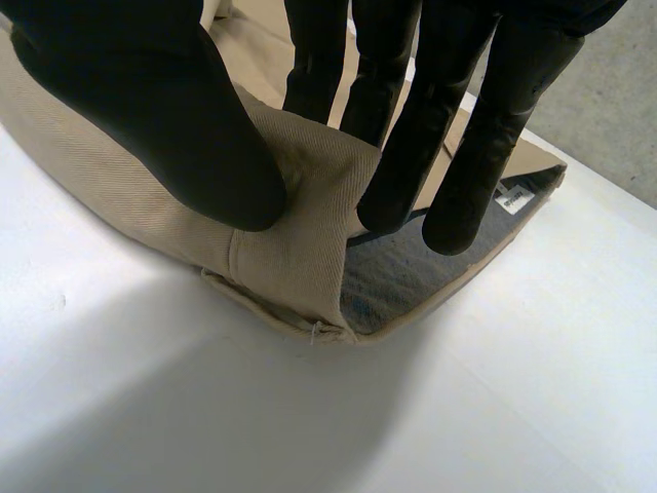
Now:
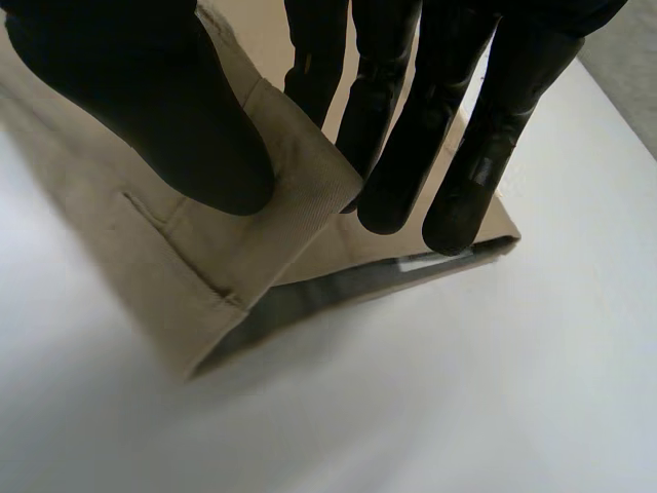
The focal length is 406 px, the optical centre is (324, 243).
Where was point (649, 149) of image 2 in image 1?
[547, 141]
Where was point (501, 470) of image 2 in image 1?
out of view
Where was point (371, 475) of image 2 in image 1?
out of view
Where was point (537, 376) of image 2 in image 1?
[575, 403]
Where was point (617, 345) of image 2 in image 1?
[634, 332]
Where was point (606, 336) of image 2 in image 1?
[617, 325]
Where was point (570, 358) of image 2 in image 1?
[598, 365]
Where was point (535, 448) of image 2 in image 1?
out of view
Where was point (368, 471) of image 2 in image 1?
out of view
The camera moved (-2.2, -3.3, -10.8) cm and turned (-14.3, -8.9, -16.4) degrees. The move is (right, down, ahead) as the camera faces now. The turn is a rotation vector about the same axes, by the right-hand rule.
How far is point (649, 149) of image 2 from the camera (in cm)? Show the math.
In image 1: (547, 141)
Lens distortion: small
Without the rotation = (547, 141) rotated by (14.3, 8.9, 16.4) degrees = (703, 100)
Disparity in x = 703 - 649 = 54 px
Pixels from centre = 703 - 324 = 379 px
Depth = (focal length · move right - pixels from centre · move ahead) / disparity = (406 · (-2.2) - 379 · (-10.8)) / 54 = (-893.2 - (-4093.2)) / 54 = 3200 / 54 = 59.3 cm
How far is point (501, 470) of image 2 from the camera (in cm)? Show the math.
In image 1: out of view, so can't triangulate
Estimated depth ≈ 28.0 cm
